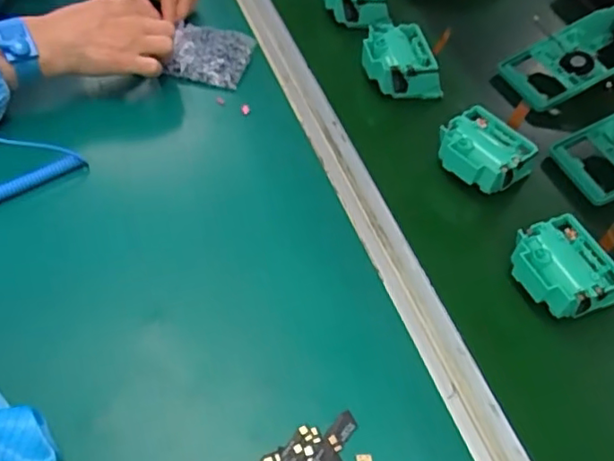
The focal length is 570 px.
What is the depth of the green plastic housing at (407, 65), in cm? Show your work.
Edge pixels: (361, 64), (438, 64)
Real span ≈ 8.2 cm
Span in the image = 438 - 361 = 77 px
Depth = focal length × real span / span in the image = 570 × 8.2 / 77 = 60.7 cm
